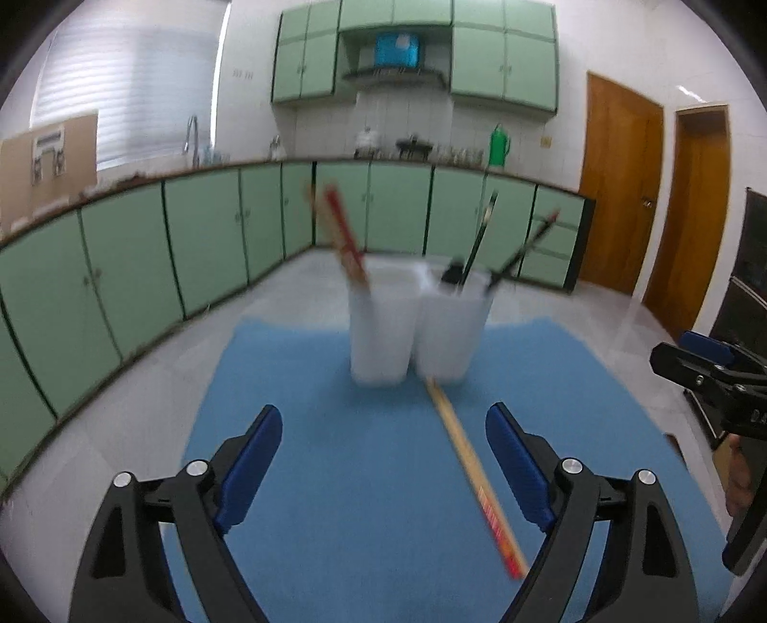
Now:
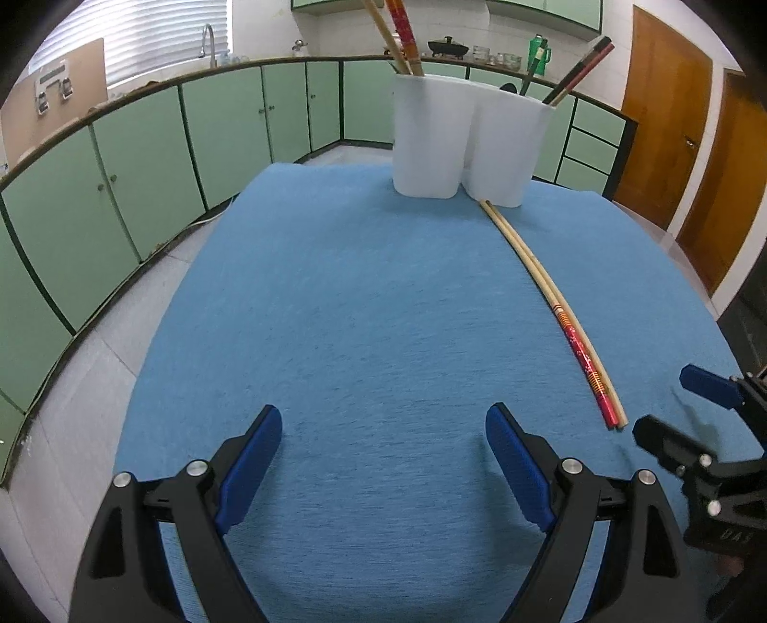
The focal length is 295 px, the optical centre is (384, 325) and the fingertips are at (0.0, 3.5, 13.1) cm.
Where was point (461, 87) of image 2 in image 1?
[404, 298]
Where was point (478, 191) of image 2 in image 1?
[426, 373]
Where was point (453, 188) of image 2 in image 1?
[402, 375]
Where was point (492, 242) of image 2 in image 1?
[434, 435]
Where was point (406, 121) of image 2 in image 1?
[360, 320]
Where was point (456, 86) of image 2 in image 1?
[399, 298]
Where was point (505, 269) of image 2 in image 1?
[441, 463]
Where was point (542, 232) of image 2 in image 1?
[485, 404]
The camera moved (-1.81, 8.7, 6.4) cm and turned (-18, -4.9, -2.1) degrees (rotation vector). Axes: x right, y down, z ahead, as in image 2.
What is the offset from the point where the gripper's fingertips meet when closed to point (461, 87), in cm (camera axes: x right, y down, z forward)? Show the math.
Same point in image 1: (404, 298)
Lens distortion: too large to triangulate
Depth by eye ≈ 17.3 cm
Right of the camera ≈ 6.2 cm
Down from the camera ≈ -19.2 cm
Offset = (right, down, depth) - fingertips = (6.2, -19.2, 17.3) - (0.0, 3.5, 13.1) = (6.2, -22.7, 4.2) cm
Would the fingertips close on that exact spot? no
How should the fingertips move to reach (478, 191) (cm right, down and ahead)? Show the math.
Same point in image 1: (426, 373)
Lens distortion: too large to triangulate
Depth by eye ≈ 26.6 cm
Right of the camera ≈ 9.6 cm
Down from the camera ≈ -13.6 cm
Offset = (right, down, depth) - fingertips = (9.6, -13.6, 26.6) - (0.0, 3.5, 13.1) = (9.6, -17.1, 13.5) cm
Would the fingertips close on that exact spot? no
